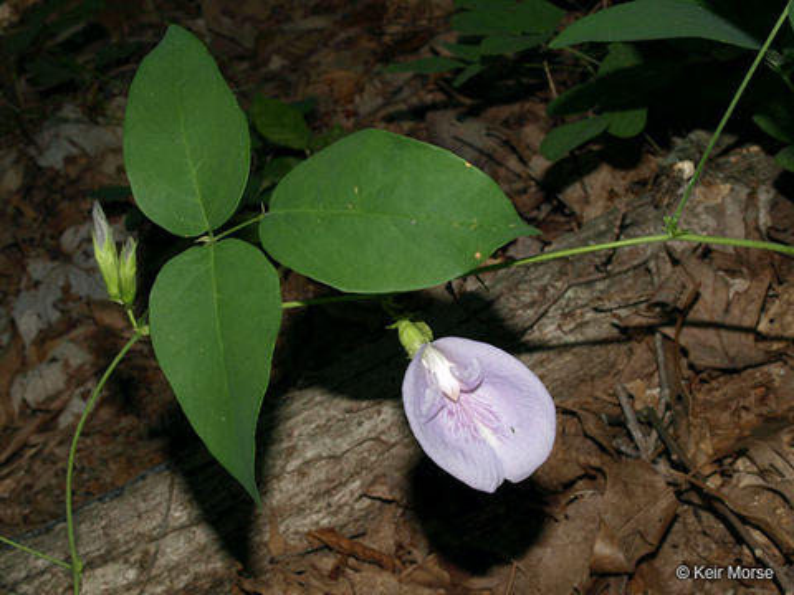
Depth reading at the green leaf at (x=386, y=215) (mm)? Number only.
236
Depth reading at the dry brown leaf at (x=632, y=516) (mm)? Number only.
302
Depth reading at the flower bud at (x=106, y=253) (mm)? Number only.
261
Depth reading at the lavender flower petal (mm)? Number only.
249
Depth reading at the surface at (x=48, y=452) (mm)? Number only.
396
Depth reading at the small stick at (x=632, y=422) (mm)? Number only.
315
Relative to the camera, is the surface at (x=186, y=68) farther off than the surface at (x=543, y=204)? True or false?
False.
